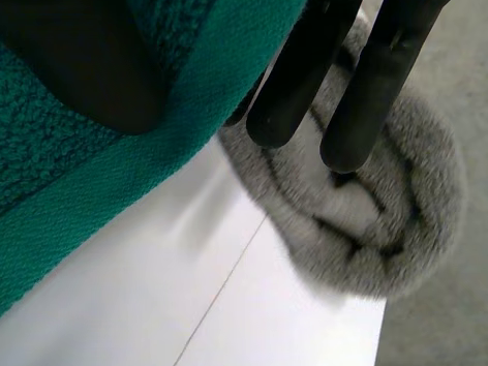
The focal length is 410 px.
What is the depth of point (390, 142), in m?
0.233
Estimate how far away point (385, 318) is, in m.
0.854
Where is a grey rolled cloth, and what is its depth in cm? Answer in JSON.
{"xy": [378, 213], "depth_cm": 23.3}
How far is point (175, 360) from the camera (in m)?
0.162
